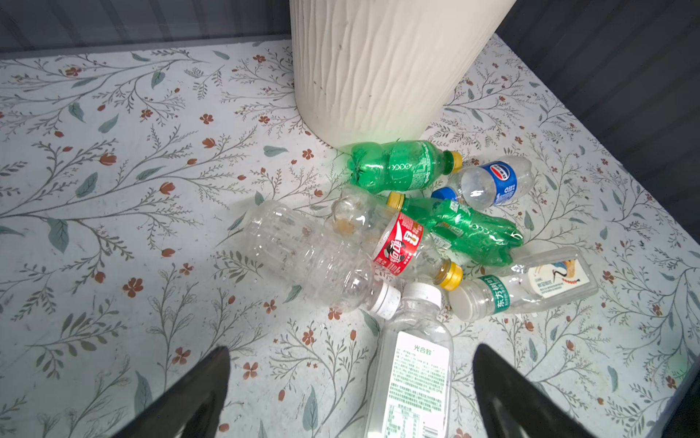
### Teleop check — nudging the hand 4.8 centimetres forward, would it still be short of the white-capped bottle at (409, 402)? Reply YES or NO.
YES.

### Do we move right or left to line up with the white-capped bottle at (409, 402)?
Right.

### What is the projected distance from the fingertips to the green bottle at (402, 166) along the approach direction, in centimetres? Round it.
About 23 centimetres.

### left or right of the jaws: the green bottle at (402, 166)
Right.

